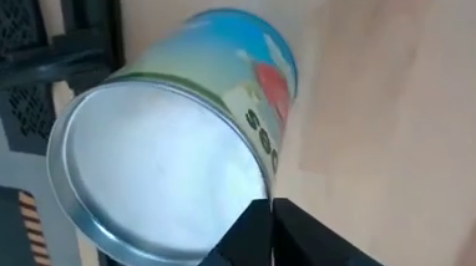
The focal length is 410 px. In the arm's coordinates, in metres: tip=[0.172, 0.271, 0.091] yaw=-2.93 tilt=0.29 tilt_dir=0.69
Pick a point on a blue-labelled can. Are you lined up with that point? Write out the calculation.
Blue-labelled can: pixel (173, 149)
Spot straight below the gripper: (306, 94)
Offset right in the picture ≈ -0.029 m
Offset up in the picture ≈ 0.014 m (measured in the arm's xy plane; from this camera angle, the point appears below the landing spot)
Picture right, in the arm's axes = (cos(yaw), sin(yaw)) = (cos(-2.93), sin(-2.93)) = (-0.978, -0.210)
Picture up, in the arm's axes = (-sin(yaw), cos(yaw)) = (0.210, -0.978)
Move = offset right × picture right + offset up × picture up = -0.029 × (-0.978, -0.210) + 0.014 × (0.210, -0.978) = (0.031, -0.008) m
New position = tip + move = (0.172, 0.271) + (0.031, -0.008) = (0.203, 0.263) m
Distance to move = √(0.031² + (-0.008)²) = 0.032 m
Lined up (within 0.02 m)? 0.032 ≥ 0.02, so no
